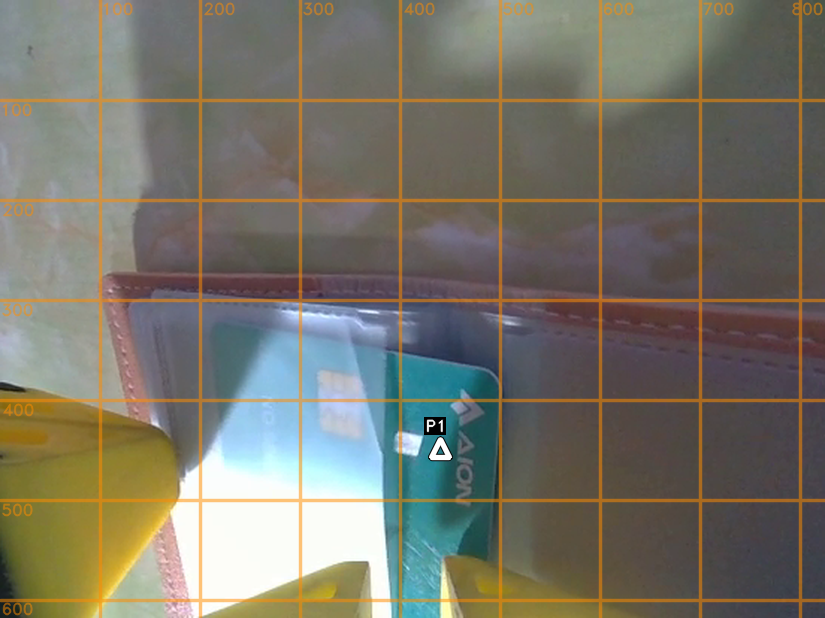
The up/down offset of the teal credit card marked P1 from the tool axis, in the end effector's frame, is 0.023 m up.
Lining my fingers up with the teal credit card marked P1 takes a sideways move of 0.005 m to the right.
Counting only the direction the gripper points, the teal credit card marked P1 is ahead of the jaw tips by 0.006 m.
